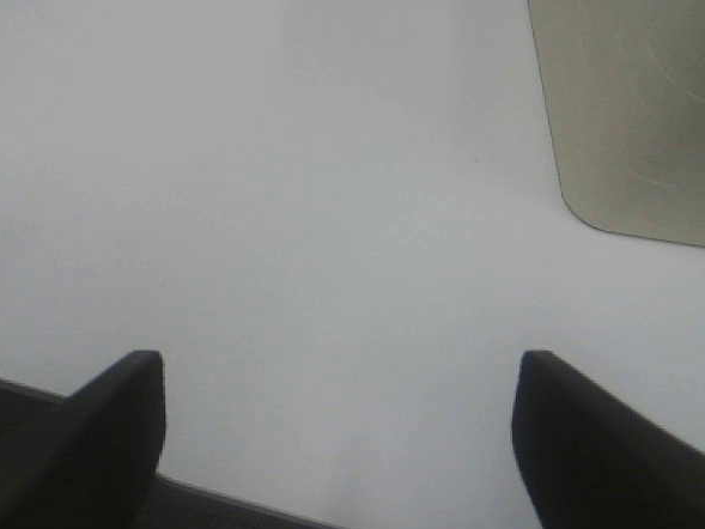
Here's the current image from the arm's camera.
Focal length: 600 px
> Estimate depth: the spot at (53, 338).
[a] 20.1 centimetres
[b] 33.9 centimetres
b
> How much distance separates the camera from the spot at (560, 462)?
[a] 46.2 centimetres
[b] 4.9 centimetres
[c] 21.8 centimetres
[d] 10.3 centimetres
d
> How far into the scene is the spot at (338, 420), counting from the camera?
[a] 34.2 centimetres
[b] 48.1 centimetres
a
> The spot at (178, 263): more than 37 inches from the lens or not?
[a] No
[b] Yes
a
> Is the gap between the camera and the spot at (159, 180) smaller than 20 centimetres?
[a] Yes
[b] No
b
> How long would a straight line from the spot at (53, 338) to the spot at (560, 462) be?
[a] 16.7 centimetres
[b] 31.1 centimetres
b
